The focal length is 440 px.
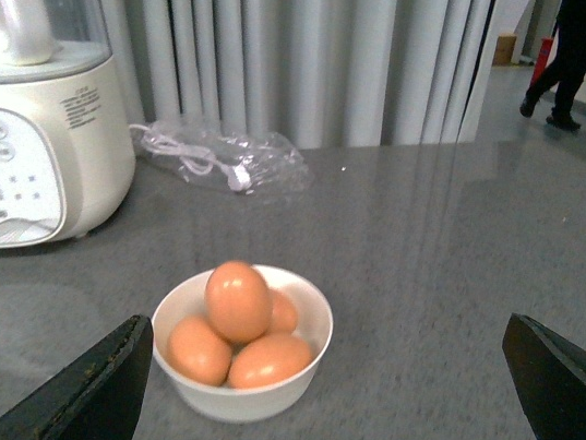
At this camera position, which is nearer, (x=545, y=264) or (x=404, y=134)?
(x=545, y=264)

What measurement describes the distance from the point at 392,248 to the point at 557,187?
31.1cm

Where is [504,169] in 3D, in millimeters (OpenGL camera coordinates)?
(316, 75, -655)

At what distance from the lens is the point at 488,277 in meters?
0.41

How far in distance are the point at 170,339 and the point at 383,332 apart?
0.538 feet

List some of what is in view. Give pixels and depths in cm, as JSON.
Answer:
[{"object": "white bowl", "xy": [244, 400], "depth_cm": 23.9}]

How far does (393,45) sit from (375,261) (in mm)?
390

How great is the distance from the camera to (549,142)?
0.77 m

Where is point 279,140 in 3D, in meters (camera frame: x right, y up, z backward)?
(-0.018, 0.105, -0.579)

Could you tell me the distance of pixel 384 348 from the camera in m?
0.33

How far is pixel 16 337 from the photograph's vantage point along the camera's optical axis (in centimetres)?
32.4

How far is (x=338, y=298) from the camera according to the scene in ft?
1.24

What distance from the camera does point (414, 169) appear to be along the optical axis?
0.65 m

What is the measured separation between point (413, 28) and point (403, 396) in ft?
1.80

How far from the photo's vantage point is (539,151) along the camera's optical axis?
0.73 meters

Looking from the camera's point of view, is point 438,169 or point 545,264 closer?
point 545,264

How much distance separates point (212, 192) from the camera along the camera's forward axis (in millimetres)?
557

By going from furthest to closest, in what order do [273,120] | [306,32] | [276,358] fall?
[273,120] → [306,32] → [276,358]
